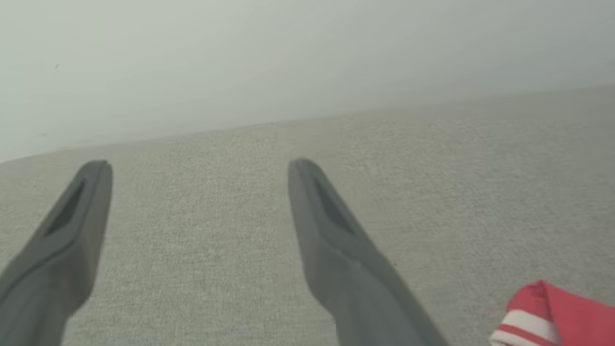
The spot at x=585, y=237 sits 11 inches from the camera.
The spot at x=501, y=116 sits 17 inches from the camera.
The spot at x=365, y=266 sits 3 inches from the camera.
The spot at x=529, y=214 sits 12 inches from the camera.
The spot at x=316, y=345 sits 9 inches from the camera.
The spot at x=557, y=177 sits 13 inches from the camera.
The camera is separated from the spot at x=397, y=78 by 26 inches.
